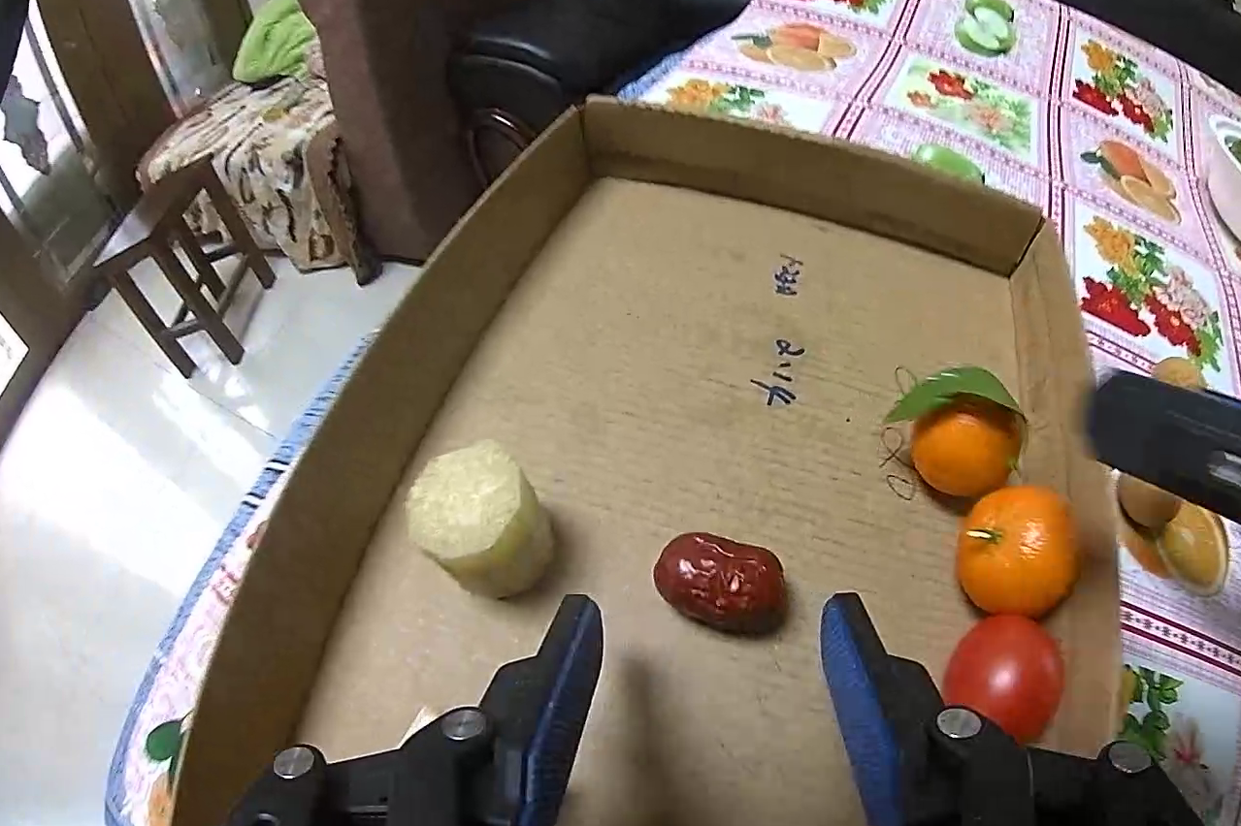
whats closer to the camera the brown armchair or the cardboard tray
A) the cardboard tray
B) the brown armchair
A)
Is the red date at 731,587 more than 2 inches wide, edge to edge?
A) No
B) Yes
A)
